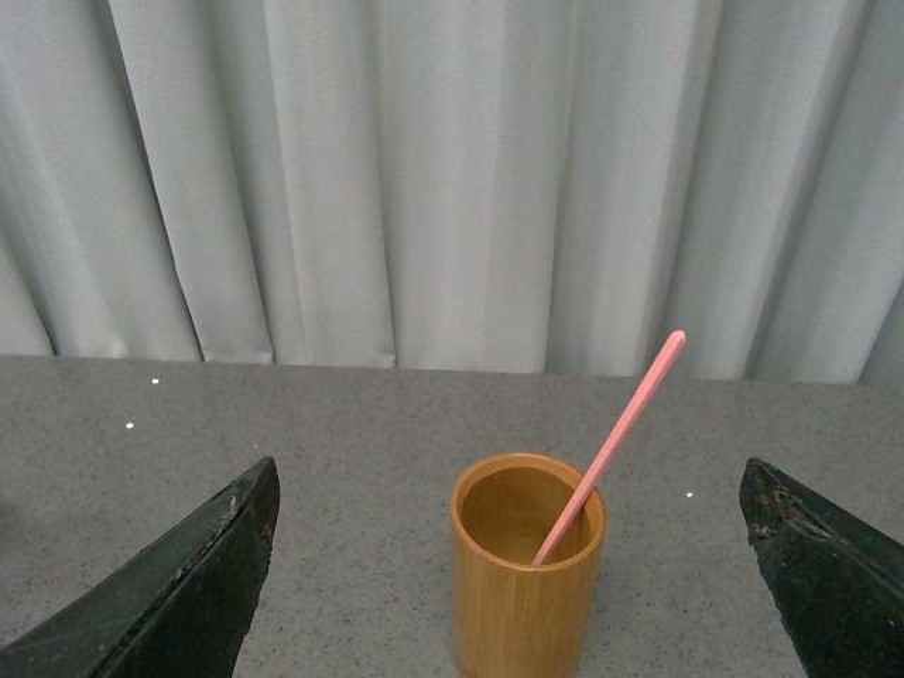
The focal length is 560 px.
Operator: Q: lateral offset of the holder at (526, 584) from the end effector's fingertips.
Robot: For the holder at (526, 584): 2.7 centimeters to the right.
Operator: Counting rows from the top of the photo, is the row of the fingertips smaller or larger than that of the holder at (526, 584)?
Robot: The row number is smaller for the fingertips.
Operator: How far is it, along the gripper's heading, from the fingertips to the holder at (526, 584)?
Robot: 10.2 centimeters ahead.
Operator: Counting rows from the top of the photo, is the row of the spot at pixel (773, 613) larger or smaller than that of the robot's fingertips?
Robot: The row number is larger for the spot at pixel (773, 613).
